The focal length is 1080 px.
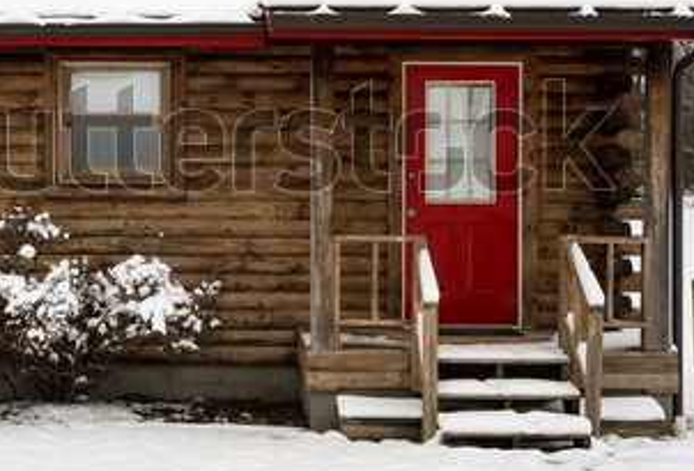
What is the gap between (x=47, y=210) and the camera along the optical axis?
9739 mm

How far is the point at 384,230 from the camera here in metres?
10.1

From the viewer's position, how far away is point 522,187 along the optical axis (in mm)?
10162

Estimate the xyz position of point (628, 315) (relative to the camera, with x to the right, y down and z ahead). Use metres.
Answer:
(2.55, 0.72, 10.27)

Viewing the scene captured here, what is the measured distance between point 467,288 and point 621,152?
187cm

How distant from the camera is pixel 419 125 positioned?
10.1 meters

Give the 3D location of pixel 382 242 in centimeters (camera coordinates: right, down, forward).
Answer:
(31, 6, 971)

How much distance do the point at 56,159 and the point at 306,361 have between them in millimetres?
2982

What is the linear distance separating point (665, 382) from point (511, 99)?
2833 mm

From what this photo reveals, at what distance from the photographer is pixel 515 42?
33.0ft

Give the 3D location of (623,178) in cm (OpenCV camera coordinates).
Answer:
(250, -53, 1014)

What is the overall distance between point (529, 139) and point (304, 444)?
3604 millimetres

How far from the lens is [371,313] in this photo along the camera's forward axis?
32.8ft

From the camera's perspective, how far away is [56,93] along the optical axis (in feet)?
31.6

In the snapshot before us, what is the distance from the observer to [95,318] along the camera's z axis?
30.1 feet

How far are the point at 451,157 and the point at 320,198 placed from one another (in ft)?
5.78

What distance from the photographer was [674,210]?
9648 millimetres

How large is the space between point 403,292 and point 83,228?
296 cm
